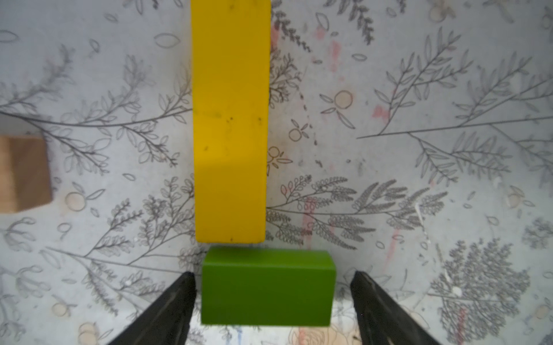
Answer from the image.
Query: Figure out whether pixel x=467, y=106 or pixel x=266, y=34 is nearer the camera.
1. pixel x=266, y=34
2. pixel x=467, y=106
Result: 1
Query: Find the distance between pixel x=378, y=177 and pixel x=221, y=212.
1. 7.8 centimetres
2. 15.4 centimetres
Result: 1
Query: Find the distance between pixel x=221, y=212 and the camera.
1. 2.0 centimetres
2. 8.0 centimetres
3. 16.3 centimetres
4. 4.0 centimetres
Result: 2
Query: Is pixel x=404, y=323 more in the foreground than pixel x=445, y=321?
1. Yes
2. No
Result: 1
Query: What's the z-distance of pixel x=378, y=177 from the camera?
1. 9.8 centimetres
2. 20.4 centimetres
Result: 1
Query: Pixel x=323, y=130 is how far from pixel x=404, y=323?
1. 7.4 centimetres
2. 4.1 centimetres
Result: 1
